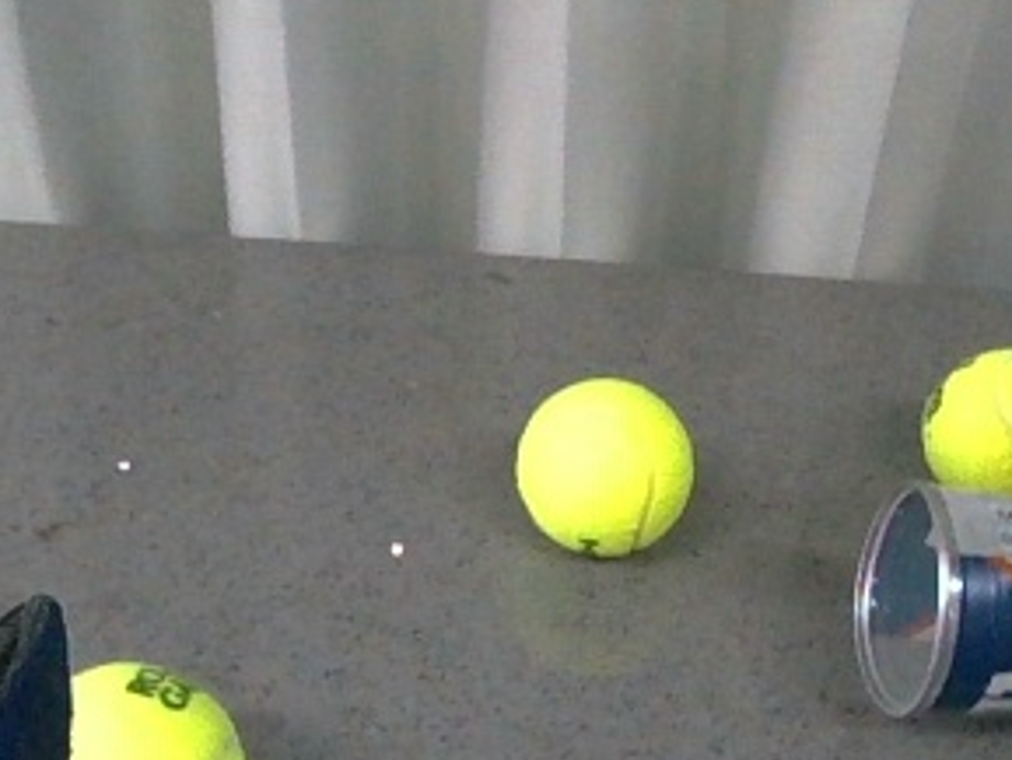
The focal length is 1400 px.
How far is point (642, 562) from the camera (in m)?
0.54
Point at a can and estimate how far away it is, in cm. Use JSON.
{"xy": [978, 604], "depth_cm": 39.6}
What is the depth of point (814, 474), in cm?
59.3
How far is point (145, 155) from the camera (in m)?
0.76
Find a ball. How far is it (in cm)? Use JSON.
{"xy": [607, 457], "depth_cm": 50.4}
